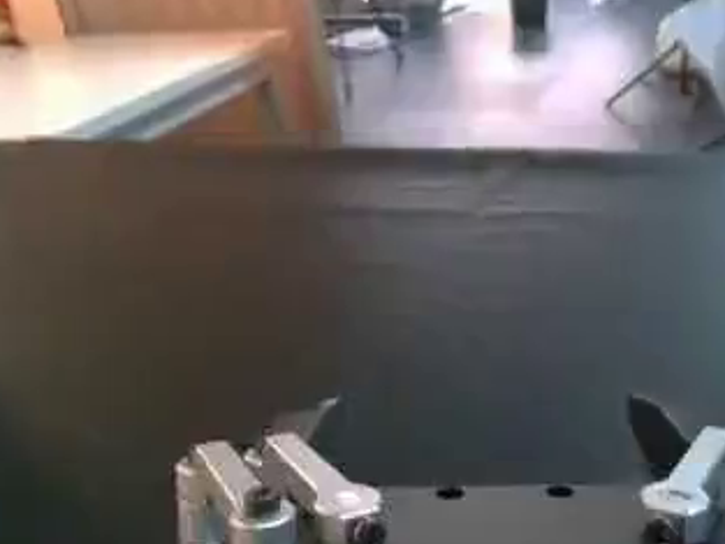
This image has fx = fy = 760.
depth from camera for the surface at column 172, row 251
53.3 cm
What's farther from the viewpoint: the surface at column 337, row 230 or the surface at column 353, row 89?
the surface at column 353, row 89
What distance is the surface at column 230, row 204 from the camera at?
59.7 cm
Tell me how much more distant the surface at column 712, row 56 is than the surface at column 279, row 195.
244.6 cm
how far is the surface at column 464, row 93 from the surface at column 230, row 204 in real life
351.1 cm
How far from the camera would you say the surface at column 464, row 93 is?
393.1 cm
How far is the surface at column 279, row 195 from the surface at column 353, row 89?
378.3 cm
